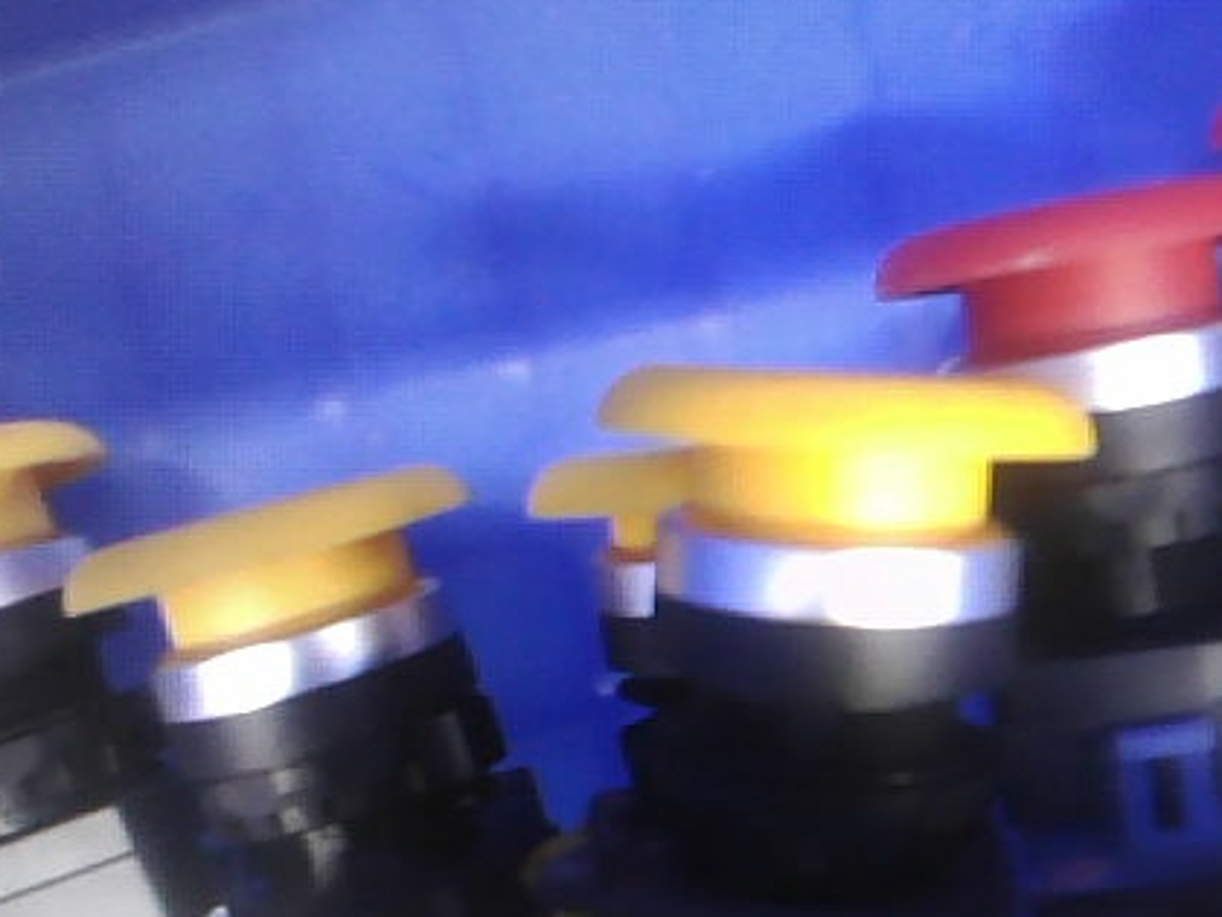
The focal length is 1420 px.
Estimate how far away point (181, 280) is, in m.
0.17
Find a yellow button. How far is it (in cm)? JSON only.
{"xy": [295, 563], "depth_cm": 13.0}
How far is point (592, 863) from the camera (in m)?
0.11
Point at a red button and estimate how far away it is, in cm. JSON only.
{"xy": [1104, 269], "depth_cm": 12.1}
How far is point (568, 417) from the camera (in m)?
0.16
